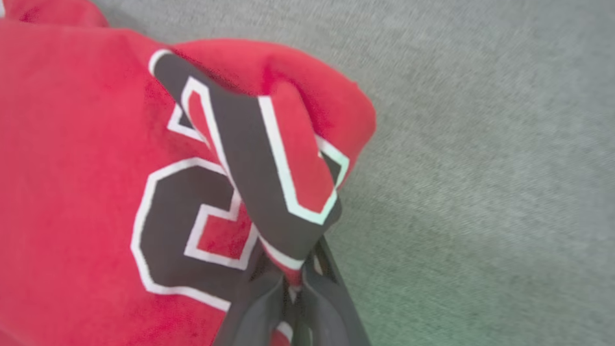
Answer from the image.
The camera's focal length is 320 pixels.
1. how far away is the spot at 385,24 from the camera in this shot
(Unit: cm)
15.5 cm
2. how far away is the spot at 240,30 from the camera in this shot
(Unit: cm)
15.9 cm
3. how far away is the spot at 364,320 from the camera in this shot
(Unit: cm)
12.6 cm
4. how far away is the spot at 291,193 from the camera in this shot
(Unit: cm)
7.5 cm
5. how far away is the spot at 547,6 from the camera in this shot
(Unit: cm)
15.6 cm
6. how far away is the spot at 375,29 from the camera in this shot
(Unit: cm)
15.5 cm
